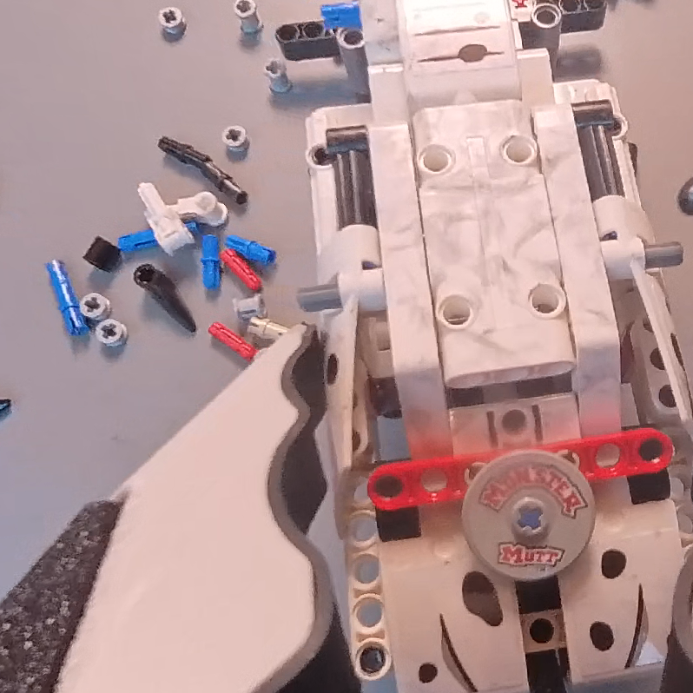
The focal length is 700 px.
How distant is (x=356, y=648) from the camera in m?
0.125

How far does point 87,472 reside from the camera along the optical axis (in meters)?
0.225

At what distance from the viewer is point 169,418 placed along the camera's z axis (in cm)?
22.5

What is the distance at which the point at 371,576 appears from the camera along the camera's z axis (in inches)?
5.15

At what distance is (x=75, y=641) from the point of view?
0.258 feet

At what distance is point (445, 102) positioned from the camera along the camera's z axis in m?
0.150

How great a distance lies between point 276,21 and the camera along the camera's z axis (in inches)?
10.12

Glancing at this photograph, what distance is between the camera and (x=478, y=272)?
0.127 m
